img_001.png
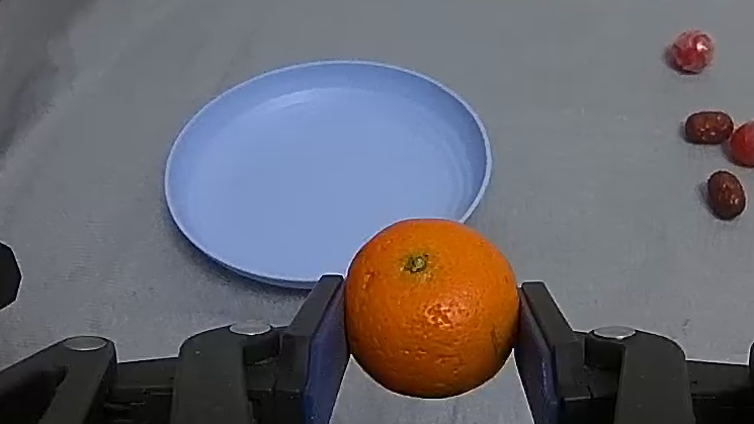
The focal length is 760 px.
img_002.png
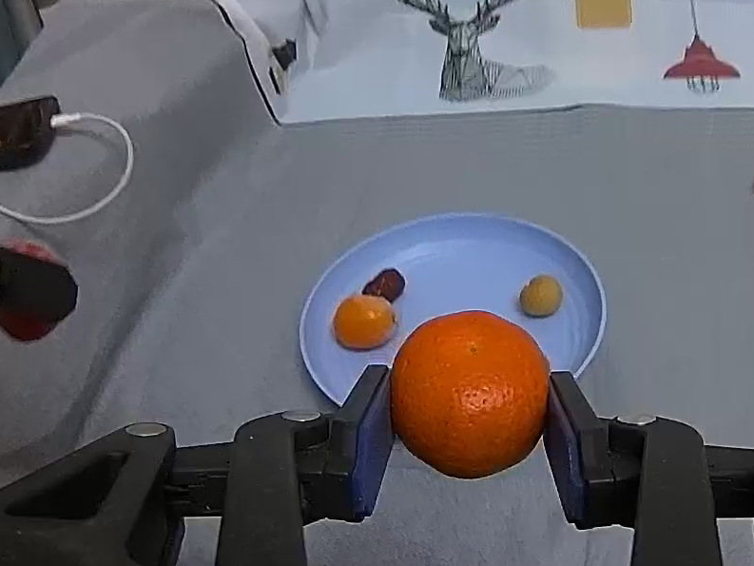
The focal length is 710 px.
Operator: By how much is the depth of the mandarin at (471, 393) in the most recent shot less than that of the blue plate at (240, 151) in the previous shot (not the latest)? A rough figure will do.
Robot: 36 centimetres
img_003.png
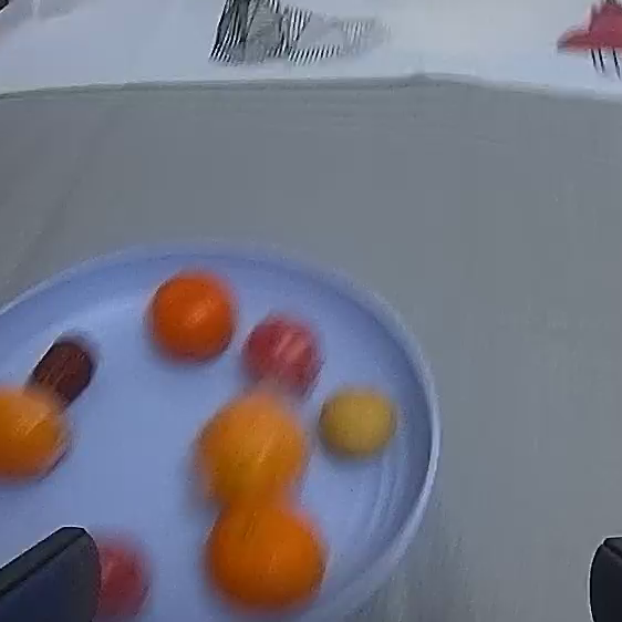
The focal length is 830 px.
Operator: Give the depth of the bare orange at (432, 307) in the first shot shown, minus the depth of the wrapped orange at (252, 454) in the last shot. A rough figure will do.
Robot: -15 centimetres
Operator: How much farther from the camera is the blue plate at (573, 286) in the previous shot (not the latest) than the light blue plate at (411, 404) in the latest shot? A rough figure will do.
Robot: 18 centimetres
